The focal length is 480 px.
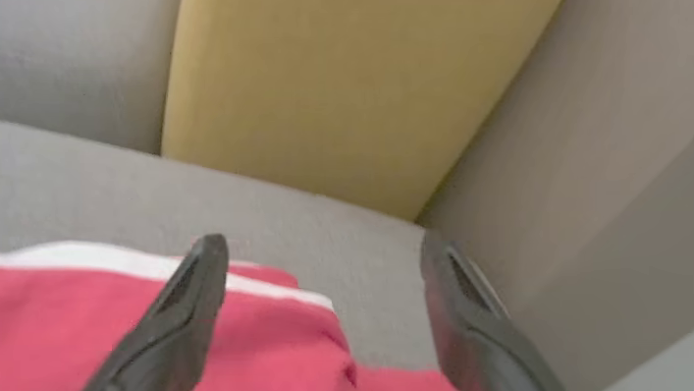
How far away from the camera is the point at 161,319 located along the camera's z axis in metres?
0.082

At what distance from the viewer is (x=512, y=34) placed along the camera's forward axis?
0.433 meters

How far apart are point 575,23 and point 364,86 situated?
0.194 m

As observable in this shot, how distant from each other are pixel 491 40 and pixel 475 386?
40.4 centimetres

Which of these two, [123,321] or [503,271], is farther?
[503,271]

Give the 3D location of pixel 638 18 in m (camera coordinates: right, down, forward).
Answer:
(0.225, -0.137, 0.387)

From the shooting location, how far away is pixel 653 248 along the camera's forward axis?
420 millimetres

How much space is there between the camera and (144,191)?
317 millimetres

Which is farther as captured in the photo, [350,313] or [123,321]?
[350,313]

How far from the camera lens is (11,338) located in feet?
0.478

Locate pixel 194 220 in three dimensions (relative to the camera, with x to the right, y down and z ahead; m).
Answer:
(-0.101, 0.017, 0.315)

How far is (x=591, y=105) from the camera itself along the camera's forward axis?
414 millimetres

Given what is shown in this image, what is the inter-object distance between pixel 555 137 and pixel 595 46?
0.080 meters

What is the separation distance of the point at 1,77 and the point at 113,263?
359 mm

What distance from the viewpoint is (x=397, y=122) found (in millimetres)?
473

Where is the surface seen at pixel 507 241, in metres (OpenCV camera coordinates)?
(0.155, 0.045, 0.478)

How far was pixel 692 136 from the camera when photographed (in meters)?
0.338

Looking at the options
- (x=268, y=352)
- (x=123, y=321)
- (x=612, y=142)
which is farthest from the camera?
(x=612, y=142)

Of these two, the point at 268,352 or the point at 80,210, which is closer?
the point at 268,352

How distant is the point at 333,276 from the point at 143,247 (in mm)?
126

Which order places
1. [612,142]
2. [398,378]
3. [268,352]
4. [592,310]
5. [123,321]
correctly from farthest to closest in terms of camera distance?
1. [592,310]
2. [612,142]
3. [398,378]
4. [268,352]
5. [123,321]

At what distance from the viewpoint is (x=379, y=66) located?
1.403ft

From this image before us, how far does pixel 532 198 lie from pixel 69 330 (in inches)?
15.95
